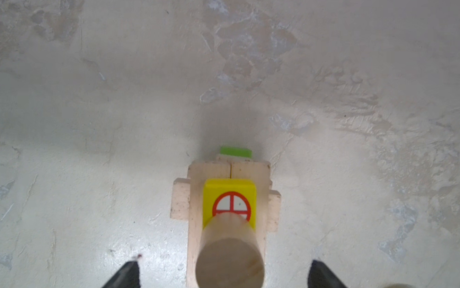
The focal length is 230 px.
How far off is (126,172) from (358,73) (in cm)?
26.2

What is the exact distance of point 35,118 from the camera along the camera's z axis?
0.24 metres

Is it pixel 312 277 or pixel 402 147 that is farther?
pixel 402 147

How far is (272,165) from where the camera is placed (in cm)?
24.9

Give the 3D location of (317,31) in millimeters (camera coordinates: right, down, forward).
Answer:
(90, -109, 246)

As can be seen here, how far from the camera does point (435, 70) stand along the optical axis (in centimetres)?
24.9

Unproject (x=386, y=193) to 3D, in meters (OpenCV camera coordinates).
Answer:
(0.165, 0.048, 0.251)

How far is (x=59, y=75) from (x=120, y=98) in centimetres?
6.8

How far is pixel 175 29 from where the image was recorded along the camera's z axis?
9.61 inches

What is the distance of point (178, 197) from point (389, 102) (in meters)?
0.23

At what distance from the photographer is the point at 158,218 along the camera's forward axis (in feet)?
0.82

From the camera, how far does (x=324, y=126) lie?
24.8cm

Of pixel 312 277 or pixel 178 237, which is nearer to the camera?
pixel 312 277

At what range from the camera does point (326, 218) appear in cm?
25.1

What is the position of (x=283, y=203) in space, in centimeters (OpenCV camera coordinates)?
(5.7, 5.9, 25.0)

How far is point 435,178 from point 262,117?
0.19m

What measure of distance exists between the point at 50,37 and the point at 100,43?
0.176 feet

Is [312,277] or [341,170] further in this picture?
[341,170]

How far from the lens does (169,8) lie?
244 mm

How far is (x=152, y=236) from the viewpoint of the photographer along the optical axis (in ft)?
0.82

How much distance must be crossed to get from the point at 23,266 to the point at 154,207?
0.509 feet
